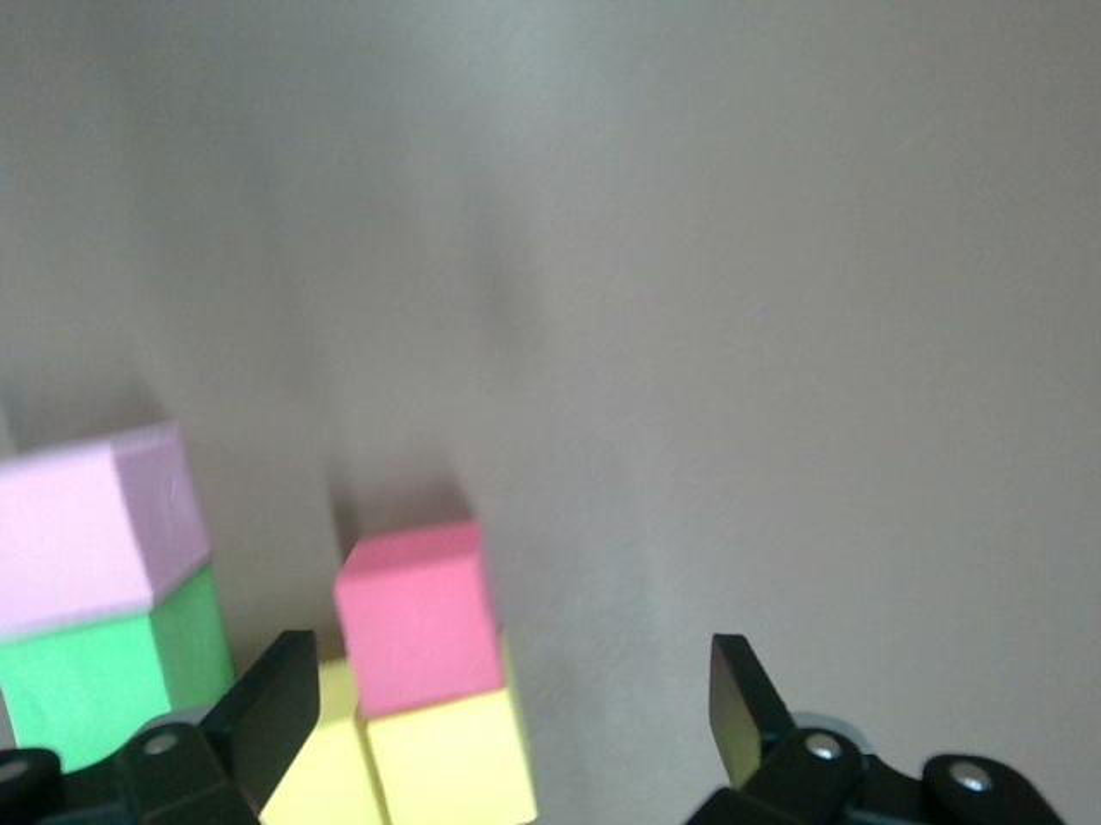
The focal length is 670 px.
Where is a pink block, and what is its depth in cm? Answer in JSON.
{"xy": [415, 609], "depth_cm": 26.7}
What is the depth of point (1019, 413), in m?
0.35
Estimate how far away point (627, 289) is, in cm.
32.3
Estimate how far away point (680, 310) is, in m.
0.33
